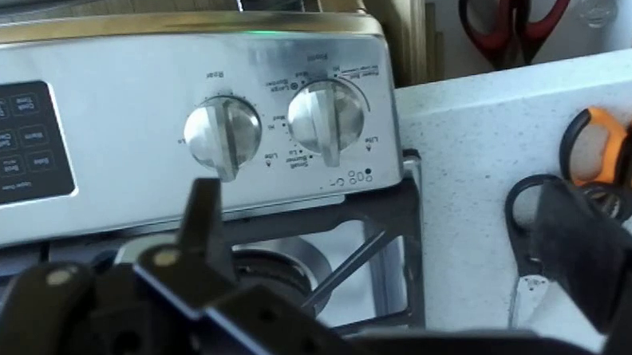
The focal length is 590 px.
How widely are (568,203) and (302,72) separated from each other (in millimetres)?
254

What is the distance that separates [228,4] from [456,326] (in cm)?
36.1

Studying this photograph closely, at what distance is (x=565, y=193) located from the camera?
0.495ft

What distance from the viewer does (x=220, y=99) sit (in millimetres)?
377

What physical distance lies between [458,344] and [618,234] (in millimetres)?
57

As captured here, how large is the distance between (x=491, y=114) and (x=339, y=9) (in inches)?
5.75

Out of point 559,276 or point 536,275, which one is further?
point 536,275

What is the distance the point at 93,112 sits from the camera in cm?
38.6

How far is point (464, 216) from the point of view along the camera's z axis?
48.5 cm

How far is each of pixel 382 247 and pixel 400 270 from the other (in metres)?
0.05

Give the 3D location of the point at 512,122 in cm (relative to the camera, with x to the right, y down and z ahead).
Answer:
(14.0, -4.0, 43.2)

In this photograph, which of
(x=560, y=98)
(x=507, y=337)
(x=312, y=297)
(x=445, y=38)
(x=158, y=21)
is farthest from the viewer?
(x=445, y=38)

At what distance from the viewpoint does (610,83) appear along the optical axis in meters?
0.42

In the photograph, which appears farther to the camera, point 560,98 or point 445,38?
point 445,38

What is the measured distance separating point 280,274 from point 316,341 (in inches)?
15.78

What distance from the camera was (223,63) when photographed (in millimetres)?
378

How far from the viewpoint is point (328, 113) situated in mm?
370

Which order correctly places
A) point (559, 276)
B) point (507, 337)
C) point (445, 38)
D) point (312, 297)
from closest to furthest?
point (507, 337) → point (559, 276) → point (312, 297) → point (445, 38)

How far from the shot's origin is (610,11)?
541mm

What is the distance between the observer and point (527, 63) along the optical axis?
0.54 meters

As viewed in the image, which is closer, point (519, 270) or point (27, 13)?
point (27, 13)

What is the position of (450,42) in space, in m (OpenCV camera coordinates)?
(0.121, -0.123, 0.536)

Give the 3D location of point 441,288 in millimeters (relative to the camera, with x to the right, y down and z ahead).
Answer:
(109, 97, 536)
